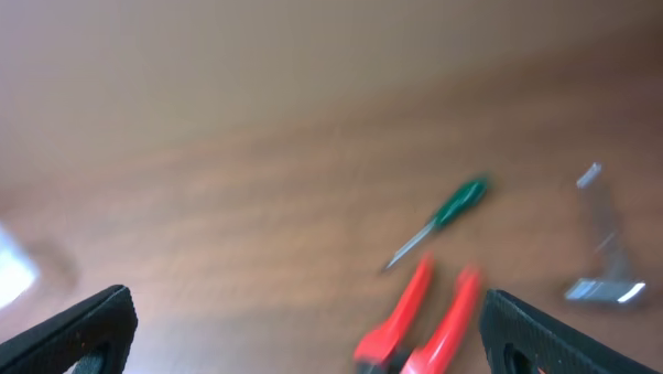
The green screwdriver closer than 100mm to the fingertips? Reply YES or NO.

NO

